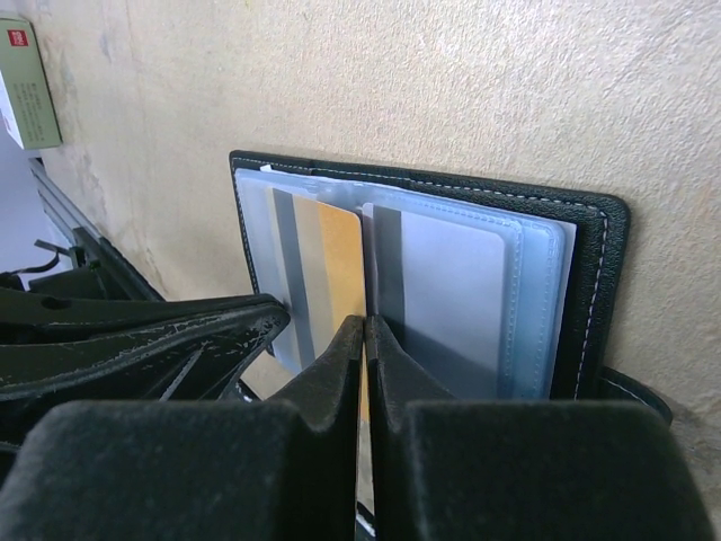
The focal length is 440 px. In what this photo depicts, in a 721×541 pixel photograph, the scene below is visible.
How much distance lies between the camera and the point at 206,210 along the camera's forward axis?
0.241 meters

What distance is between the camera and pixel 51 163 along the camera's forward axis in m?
0.527

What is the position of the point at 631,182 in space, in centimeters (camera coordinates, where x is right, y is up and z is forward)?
(5.3, 1.9, 8.9)

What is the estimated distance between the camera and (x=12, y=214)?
605mm

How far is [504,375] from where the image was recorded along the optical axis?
0.116 m

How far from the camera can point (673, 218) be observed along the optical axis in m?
0.085

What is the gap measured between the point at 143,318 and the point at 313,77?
10.3 centimetres

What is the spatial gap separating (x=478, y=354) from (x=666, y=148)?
0.211 ft

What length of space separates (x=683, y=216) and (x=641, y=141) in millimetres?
17

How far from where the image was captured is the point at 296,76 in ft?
0.501

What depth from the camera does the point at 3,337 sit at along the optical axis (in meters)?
0.137

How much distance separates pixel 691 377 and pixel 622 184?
43 millimetres

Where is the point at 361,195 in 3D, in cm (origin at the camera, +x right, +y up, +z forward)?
(-0.2, 2.5, 13.7)

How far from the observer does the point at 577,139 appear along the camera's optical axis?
94mm

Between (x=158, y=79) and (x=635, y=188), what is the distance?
23.9 centimetres

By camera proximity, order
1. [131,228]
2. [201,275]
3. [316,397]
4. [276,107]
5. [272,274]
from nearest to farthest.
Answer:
1. [316,397]
2. [276,107]
3. [272,274]
4. [201,275]
5. [131,228]

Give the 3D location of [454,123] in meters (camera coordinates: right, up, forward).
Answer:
(0.022, 0.040, 0.114)

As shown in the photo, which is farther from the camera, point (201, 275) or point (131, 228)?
point (131, 228)

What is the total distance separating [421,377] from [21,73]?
1.600 ft

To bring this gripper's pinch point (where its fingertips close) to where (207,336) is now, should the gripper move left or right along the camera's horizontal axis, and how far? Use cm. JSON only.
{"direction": "left", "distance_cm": 5.9}

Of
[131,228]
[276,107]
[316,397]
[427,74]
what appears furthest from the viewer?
[131,228]

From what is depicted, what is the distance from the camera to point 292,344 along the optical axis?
199mm

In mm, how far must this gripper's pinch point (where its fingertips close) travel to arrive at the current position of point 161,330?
73

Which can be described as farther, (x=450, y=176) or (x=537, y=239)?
(x=450, y=176)

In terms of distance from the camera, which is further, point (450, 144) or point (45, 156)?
point (45, 156)

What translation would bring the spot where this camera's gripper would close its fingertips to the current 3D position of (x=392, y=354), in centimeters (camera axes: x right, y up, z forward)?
(0.7, -0.3, -4.5)

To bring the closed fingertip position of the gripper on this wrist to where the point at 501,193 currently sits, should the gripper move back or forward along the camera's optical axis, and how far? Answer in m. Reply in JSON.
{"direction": "back", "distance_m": 0.044}
